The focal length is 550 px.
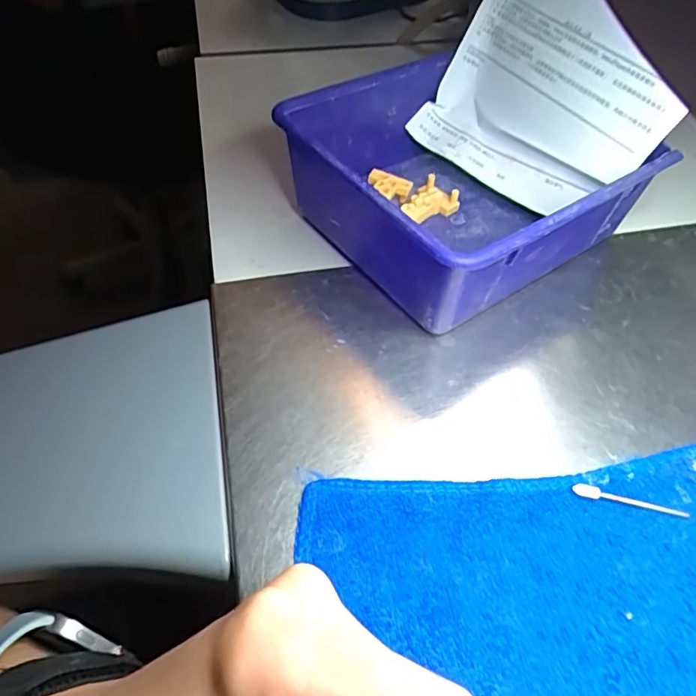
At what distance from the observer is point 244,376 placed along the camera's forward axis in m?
0.274

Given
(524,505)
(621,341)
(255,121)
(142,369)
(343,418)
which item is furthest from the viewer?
(255,121)

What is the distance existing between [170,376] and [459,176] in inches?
9.16

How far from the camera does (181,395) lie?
34.3 cm

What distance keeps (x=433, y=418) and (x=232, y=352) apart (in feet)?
0.354

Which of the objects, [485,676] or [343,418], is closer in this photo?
[485,676]

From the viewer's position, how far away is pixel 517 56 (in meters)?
0.337

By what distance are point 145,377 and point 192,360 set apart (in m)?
0.030

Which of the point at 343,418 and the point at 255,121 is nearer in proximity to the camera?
the point at 343,418

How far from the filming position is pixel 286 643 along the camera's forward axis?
0.419 ft

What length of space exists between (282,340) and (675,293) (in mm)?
227

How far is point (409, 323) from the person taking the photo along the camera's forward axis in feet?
0.970

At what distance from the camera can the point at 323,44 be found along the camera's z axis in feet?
1.652

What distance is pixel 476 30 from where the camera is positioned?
34.5cm

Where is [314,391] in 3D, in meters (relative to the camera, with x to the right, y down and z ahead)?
(-0.016, 0.021, 0.266)

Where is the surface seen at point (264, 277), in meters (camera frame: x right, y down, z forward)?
(-0.049, -0.042, 0.321)

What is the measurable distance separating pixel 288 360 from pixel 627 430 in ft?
0.547

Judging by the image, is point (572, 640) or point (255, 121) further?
point (255, 121)

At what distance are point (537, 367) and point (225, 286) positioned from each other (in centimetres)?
17.7

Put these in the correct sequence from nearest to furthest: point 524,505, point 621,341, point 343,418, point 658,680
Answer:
point 658,680
point 524,505
point 343,418
point 621,341

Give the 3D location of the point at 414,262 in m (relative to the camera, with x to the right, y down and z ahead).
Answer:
(0.031, -0.039, 0.252)

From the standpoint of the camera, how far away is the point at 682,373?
27.5cm

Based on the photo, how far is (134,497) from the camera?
1.146 feet
